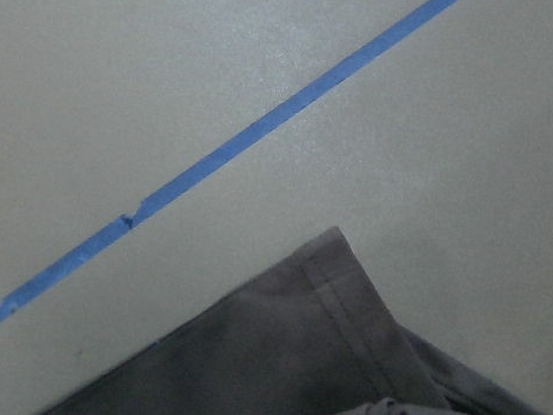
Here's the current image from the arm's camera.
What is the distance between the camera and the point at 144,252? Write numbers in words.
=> Twenty-seven centimetres.
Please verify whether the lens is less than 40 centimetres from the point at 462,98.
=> Yes.
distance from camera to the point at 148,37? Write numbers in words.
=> Thirty-two centimetres.
